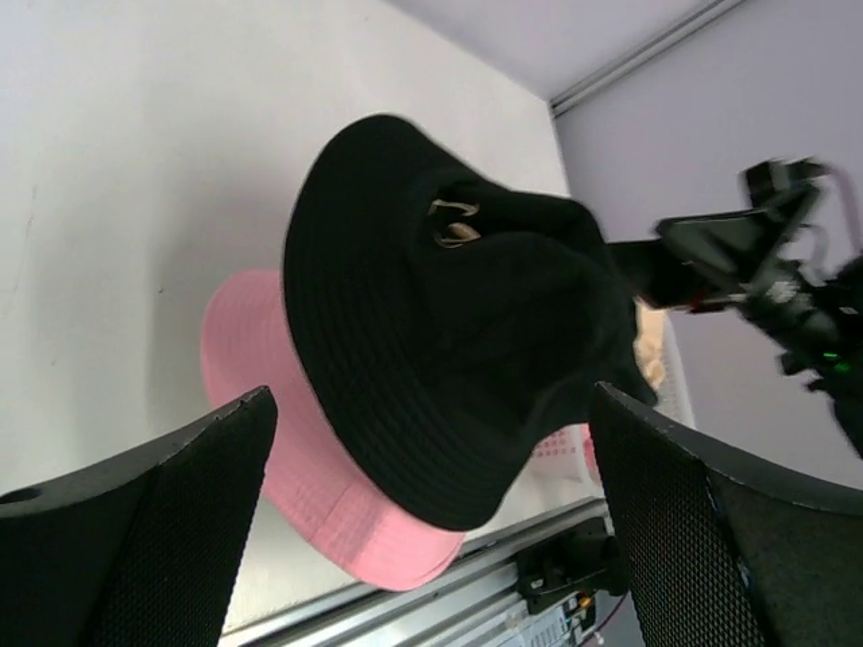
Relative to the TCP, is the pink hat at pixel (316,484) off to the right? no
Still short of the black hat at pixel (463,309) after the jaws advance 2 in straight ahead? yes
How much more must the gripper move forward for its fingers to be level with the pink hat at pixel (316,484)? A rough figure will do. 4 cm in the pointing direction.
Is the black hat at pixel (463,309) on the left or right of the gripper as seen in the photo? right
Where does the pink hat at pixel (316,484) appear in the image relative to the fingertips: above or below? In the image, the pink hat at pixel (316,484) is below the fingertips.
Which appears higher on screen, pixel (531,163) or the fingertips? Pixel (531,163) is higher in the photo.
